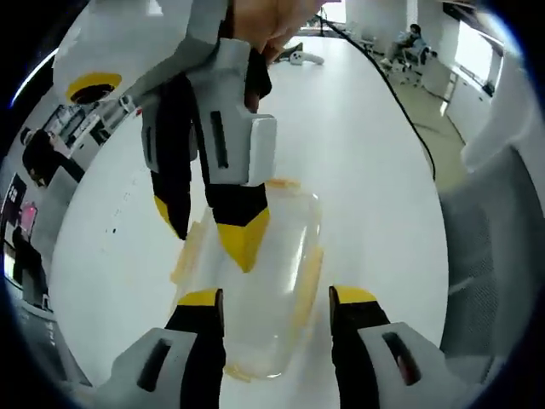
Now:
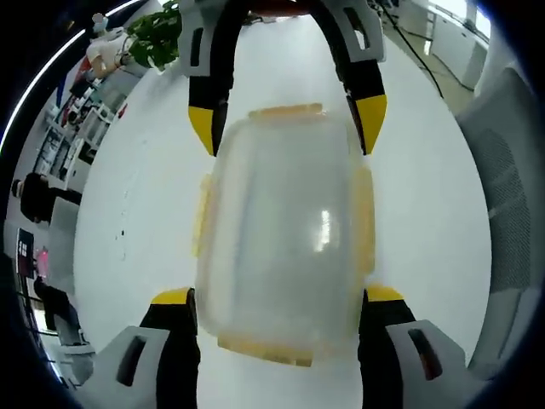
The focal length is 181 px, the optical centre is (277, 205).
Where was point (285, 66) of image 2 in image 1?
[290, 121]
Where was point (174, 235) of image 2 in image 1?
[158, 251]
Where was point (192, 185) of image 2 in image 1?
hidden
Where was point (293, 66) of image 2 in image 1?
[297, 122]
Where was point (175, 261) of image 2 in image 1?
[154, 272]
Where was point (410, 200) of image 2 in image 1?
[362, 273]
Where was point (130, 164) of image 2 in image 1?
[135, 169]
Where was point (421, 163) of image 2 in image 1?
[385, 240]
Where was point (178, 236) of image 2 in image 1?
[161, 252]
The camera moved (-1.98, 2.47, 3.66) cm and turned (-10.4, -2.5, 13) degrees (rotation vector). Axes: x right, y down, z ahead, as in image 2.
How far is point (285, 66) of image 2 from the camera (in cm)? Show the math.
Same point in image 1: (290, 121)
Lens distortion: too large to triangulate
Depth by eye ≈ 25.8 cm
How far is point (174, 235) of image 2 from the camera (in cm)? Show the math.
Same point in image 1: (158, 251)
Lens distortion: too large to triangulate
Depth by eye ≈ 20.9 cm
